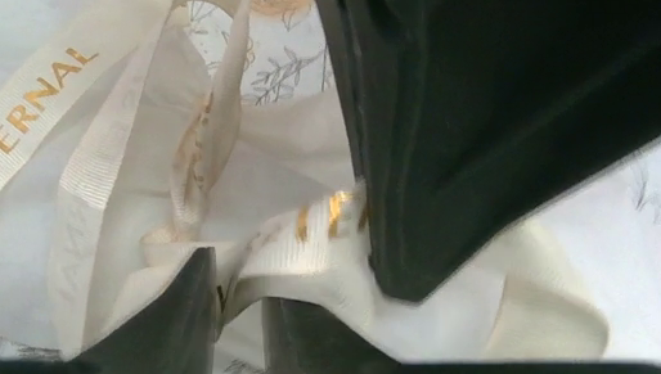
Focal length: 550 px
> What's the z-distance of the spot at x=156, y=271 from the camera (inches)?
5.8 inches
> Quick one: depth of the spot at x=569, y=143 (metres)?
0.104 metres
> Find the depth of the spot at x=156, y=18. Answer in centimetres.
18.2 centimetres
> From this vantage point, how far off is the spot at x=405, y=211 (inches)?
4.2 inches
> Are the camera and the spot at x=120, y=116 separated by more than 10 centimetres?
yes
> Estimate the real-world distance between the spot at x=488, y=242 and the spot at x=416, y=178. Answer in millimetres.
31 millimetres
